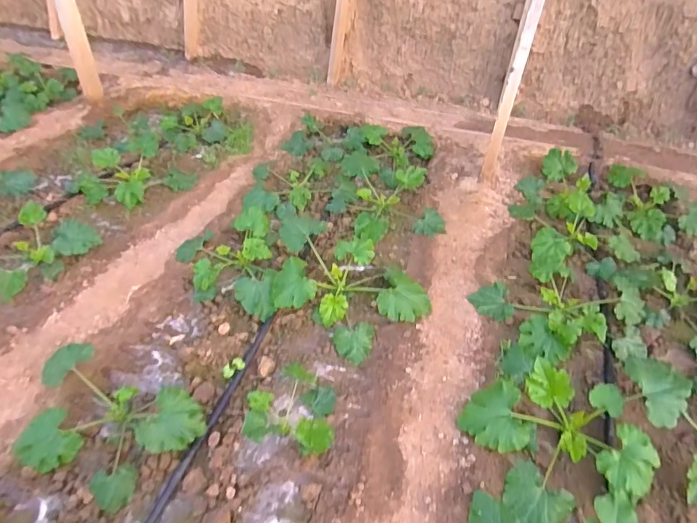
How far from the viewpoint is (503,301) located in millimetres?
2203

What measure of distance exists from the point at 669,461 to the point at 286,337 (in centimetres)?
169.2

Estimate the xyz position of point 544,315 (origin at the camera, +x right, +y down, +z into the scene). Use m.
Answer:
(0.948, 0.262, 2.103)

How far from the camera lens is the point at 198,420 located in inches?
65.87

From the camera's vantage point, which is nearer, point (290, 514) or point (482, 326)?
point (290, 514)

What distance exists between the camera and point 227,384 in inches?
75.93

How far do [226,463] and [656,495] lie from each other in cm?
161.0

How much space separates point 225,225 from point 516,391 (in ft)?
6.020

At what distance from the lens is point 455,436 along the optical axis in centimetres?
171.9

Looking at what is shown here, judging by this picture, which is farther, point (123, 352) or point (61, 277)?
point (61, 277)

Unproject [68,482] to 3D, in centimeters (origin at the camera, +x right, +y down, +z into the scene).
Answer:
(-97.5, 77.4, 163.2)

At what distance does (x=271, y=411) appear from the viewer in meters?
1.807

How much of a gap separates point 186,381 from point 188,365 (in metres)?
0.067

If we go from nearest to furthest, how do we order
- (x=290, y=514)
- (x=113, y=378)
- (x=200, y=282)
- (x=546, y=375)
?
(x=290, y=514)
(x=546, y=375)
(x=113, y=378)
(x=200, y=282)

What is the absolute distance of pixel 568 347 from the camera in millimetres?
2014

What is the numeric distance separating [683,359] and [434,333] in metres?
1.216

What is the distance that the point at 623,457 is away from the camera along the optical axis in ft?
4.985

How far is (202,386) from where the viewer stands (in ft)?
6.343

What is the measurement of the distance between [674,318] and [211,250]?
2460 millimetres

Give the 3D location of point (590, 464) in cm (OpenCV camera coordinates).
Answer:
(90.1, 75.8, 160.8)

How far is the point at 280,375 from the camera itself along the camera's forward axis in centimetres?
196.0

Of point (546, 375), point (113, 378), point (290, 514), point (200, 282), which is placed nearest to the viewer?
point (290, 514)

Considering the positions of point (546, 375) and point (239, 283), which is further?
point (239, 283)
